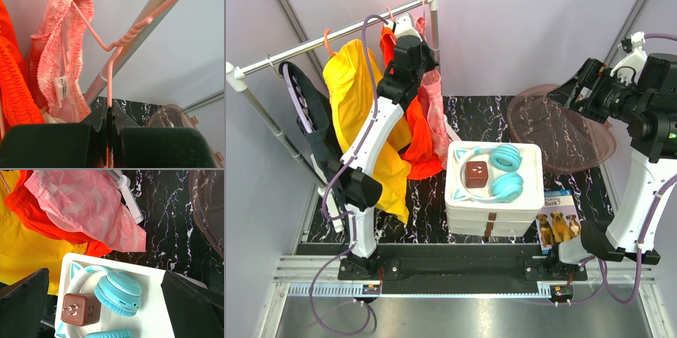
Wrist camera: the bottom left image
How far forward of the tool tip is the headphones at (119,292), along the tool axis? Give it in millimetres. 69 millimetres
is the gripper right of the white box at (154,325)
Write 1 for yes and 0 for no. 0
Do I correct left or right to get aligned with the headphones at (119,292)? right
